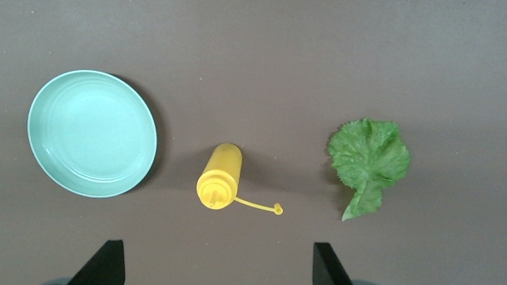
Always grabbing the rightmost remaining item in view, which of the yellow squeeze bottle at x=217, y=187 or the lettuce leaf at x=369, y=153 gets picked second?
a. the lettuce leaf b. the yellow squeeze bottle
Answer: b.
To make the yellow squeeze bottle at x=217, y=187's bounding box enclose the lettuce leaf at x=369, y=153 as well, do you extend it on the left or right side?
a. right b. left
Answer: a.
